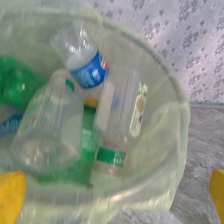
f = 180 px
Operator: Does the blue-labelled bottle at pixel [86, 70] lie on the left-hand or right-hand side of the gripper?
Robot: left
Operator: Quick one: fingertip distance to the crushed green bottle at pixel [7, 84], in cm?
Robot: 19.3 centimeters
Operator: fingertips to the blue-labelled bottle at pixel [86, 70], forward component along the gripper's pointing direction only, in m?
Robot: 0.199 meters
